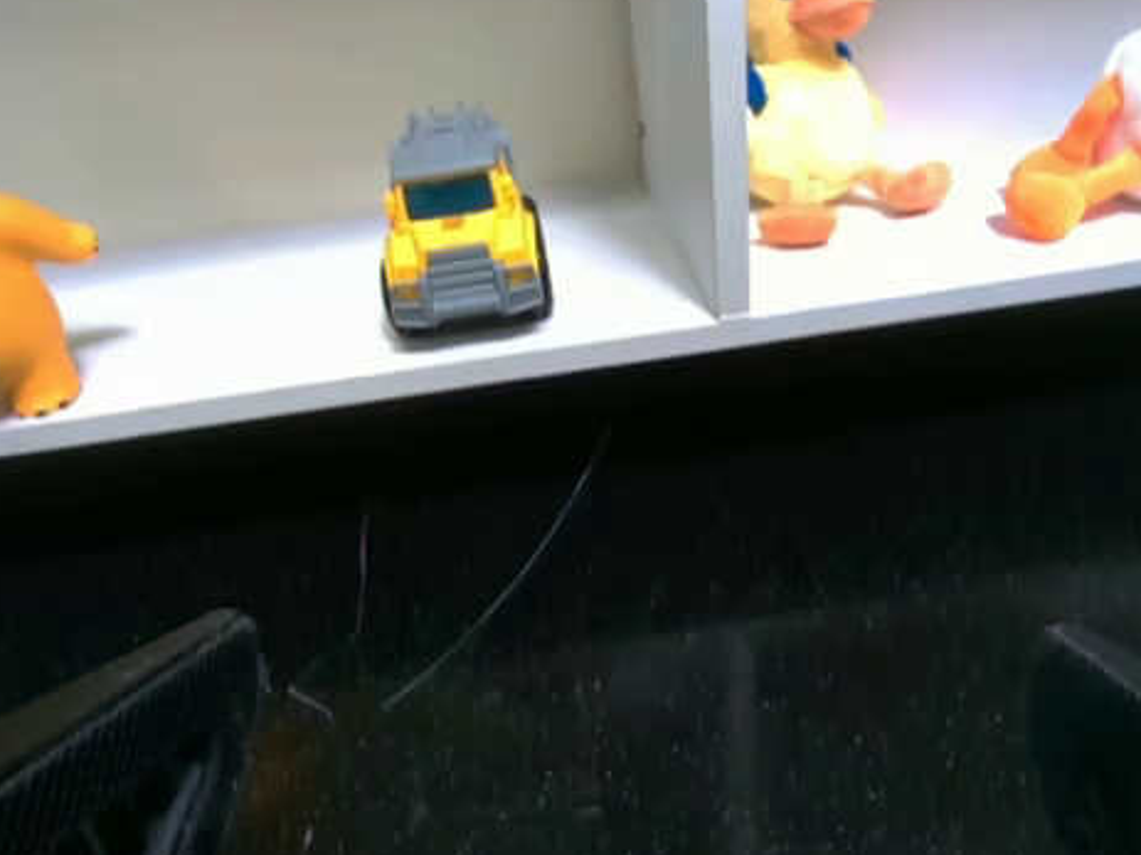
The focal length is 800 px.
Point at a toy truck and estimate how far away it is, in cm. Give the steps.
Pixel: (466, 269)
Endpoints: (441, 112), (472, 324)
Size in pixels = √((472 - 441)² + (324 - 112)²) = 214 px
Real size ≈ 8.1 cm
Depth = focal length × real size / size in pixels = 800 × 8.1 / 214 = 30.3 cm
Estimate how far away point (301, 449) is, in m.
0.43
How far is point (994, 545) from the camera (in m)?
0.32
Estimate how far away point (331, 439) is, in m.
0.44
